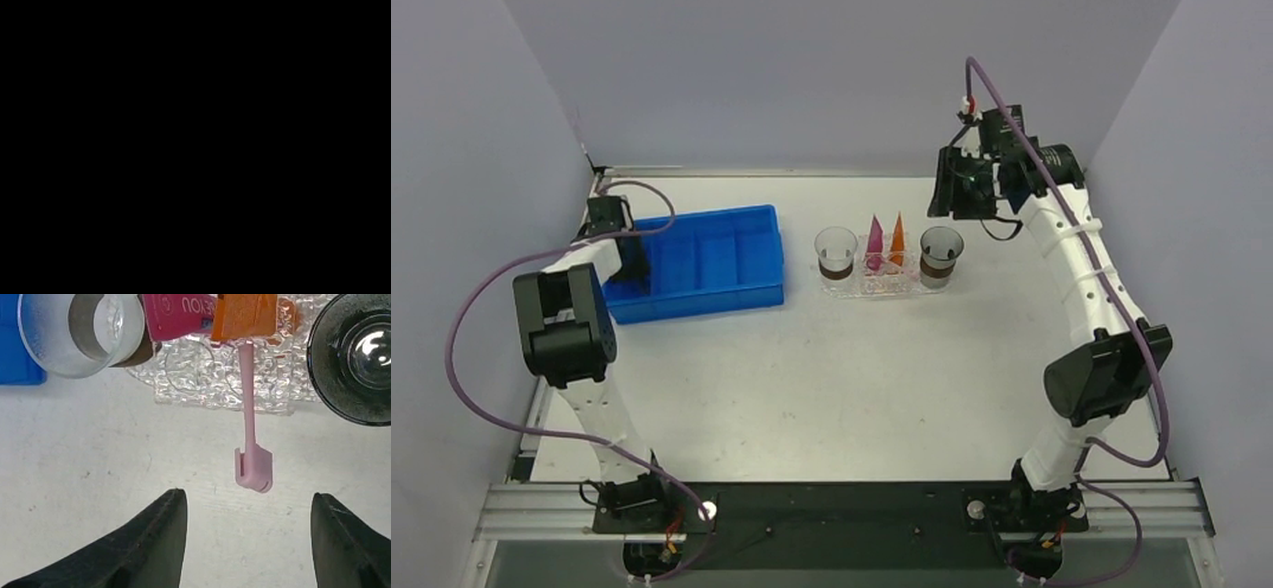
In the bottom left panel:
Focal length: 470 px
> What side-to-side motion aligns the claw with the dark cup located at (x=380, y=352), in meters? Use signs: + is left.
-0.088
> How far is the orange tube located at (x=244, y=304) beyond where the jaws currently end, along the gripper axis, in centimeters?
14.5
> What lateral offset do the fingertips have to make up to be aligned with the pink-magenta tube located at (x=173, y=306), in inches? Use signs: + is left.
1.8
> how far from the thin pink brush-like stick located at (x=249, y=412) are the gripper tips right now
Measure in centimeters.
16.5
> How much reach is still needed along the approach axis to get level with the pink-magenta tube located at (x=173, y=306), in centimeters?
15.5
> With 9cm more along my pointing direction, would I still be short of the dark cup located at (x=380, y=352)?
yes
